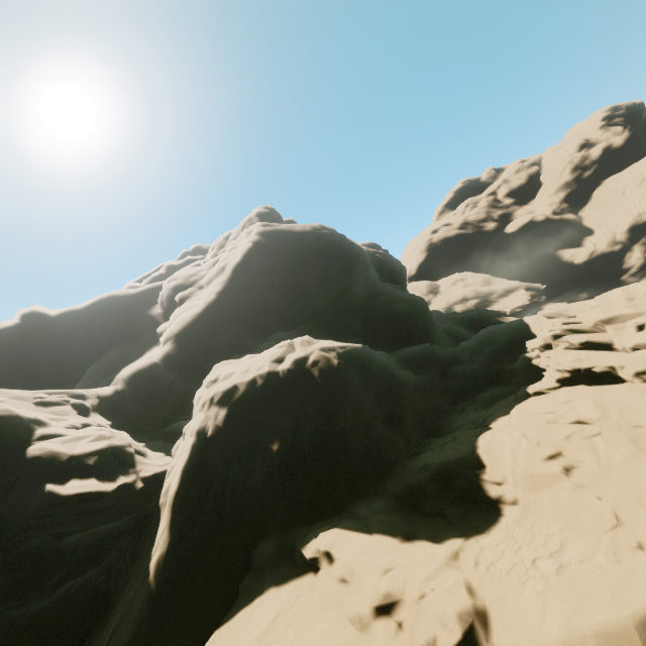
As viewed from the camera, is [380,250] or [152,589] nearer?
[152,589]

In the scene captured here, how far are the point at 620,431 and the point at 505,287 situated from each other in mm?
72234

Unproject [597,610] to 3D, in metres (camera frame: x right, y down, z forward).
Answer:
(4.85, 5.08, 5.72)

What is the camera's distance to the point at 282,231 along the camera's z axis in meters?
32.6

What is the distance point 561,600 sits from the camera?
241 inches

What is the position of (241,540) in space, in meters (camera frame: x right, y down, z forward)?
(-2.84, 7.59, 11.27)

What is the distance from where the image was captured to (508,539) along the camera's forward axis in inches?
321

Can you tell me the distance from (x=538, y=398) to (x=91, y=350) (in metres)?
38.8

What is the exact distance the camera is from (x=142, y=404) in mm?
20969

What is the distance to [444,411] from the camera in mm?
18422

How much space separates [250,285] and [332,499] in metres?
20.3

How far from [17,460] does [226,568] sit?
828 centimetres

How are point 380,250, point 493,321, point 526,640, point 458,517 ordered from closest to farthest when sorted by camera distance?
point 526,640 → point 458,517 → point 493,321 → point 380,250

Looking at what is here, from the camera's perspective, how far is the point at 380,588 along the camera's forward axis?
7086 mm

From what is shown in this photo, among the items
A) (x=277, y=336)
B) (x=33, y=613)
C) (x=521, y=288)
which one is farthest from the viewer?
(x=521, y=288)

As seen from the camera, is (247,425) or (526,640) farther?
(247,425)

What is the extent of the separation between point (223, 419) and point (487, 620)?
10.6 metres

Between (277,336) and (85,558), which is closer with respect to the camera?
(85,558)

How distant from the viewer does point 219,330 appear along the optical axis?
931 inches

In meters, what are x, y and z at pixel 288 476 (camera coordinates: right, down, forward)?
(-1.25, 5.51, 11.56)

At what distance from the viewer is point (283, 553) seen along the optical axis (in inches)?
398

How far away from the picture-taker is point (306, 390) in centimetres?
1360

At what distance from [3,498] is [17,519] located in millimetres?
1203
